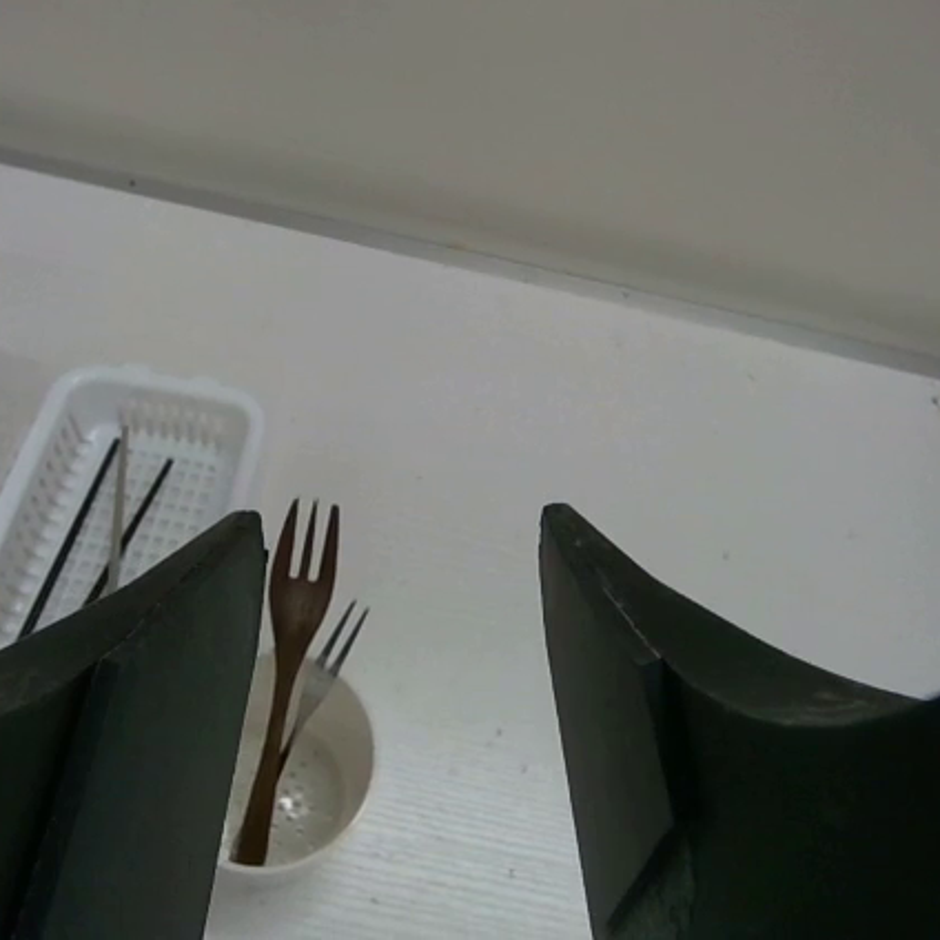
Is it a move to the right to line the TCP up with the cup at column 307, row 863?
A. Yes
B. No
B.
